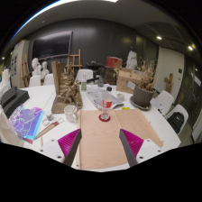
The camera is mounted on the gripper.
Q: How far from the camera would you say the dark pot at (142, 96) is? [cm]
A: The depth is 67.2 cm.
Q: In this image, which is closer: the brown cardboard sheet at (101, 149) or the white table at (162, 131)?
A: It's the brown cardboard sheet.
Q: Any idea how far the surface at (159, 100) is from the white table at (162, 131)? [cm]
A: My estimate is 110.7 cm.
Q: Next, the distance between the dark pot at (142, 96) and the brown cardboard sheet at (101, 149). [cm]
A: About 57.5 cm, straight-line.
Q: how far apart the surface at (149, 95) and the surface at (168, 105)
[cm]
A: approx 98.1 cm
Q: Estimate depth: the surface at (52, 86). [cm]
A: Depth: 100.3 cm.
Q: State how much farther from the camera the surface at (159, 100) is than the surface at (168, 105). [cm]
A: I'd say 19.1 cm.
